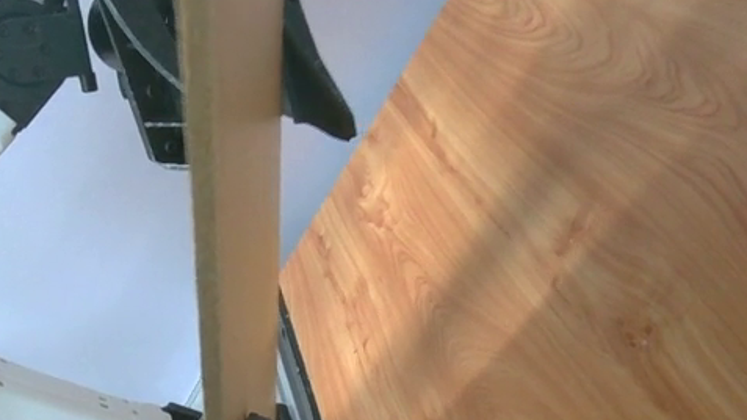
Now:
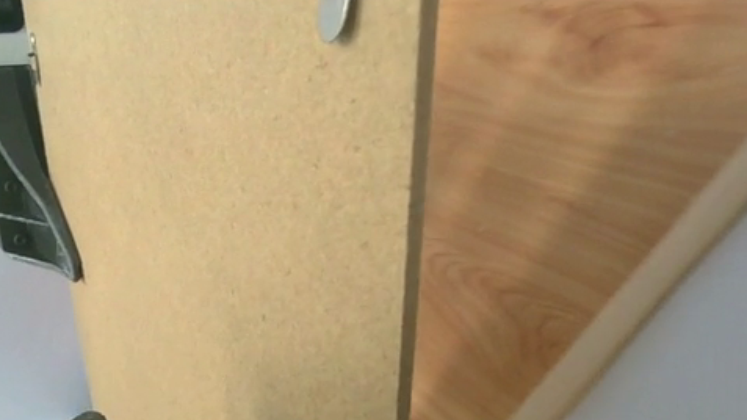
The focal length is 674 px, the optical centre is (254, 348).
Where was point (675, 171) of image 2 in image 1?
out of view
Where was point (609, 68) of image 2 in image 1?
out of view
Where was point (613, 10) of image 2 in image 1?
out of view
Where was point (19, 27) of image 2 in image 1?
out of view
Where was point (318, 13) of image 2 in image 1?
out of view
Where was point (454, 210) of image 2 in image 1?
out of view
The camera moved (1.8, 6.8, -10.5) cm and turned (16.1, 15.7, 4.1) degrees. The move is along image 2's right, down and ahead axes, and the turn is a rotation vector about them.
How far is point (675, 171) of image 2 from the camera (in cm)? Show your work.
Same point in image 1: out of view, so can't triangulate
Depth ≈ 37.8 cm
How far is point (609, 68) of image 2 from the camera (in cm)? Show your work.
Same point in image 1: out of view, so can't triangulate
Depth ≈ 43.4 cm
